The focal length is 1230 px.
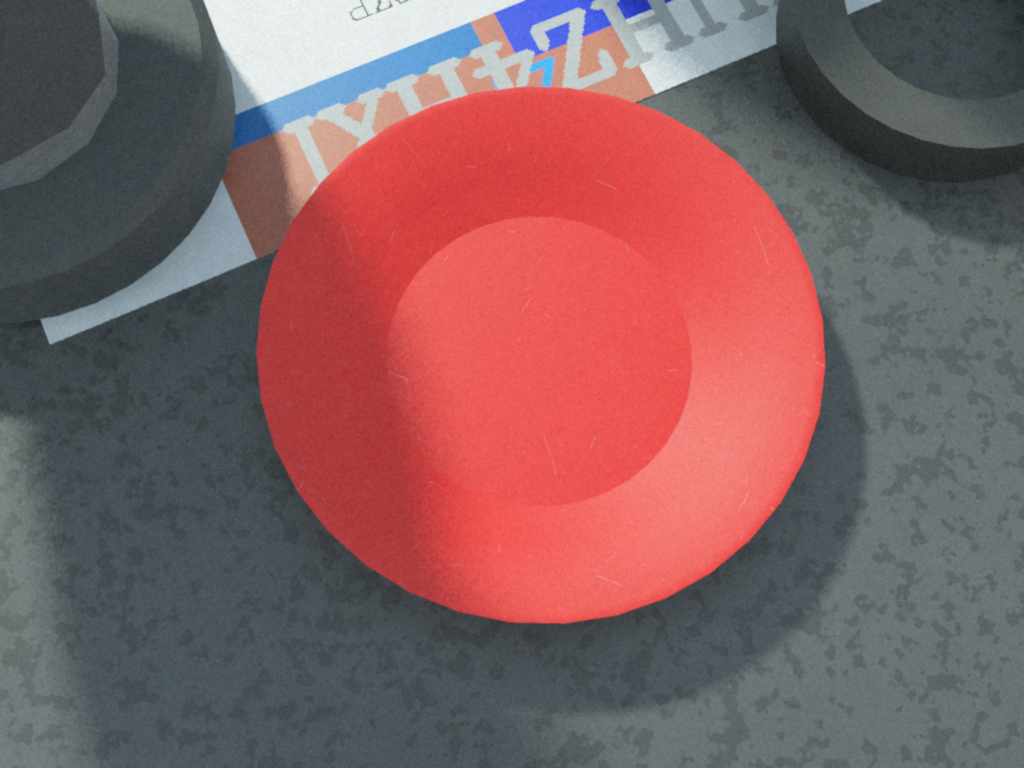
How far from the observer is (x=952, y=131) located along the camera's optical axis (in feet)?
1.272

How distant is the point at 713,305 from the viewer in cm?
38.6

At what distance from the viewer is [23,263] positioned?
359mm

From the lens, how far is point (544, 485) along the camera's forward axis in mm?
373

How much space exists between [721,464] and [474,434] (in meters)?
0.075

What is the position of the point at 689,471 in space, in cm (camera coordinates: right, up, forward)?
(5.3, -2.6, 36.9)

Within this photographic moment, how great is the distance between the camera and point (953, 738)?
35.6 centimetres

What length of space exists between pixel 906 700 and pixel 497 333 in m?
0.164

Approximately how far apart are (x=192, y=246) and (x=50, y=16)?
131mm

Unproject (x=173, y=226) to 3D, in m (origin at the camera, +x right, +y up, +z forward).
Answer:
(-0.106, 0.049, 0.384)

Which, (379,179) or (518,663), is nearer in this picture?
(518,663)

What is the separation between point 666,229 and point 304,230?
0.376 feet

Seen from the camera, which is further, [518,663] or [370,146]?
[370,146]

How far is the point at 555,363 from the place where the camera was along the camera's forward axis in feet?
1.262

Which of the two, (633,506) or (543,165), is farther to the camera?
(543,165)

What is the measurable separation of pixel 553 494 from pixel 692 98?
0.481 ft

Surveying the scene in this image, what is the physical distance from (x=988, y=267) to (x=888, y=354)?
0.047 meters

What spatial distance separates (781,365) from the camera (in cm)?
37.1

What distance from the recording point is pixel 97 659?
1.181 feet

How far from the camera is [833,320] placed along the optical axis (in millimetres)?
394

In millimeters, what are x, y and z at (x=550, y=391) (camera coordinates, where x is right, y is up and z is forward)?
(12, -2, 382)
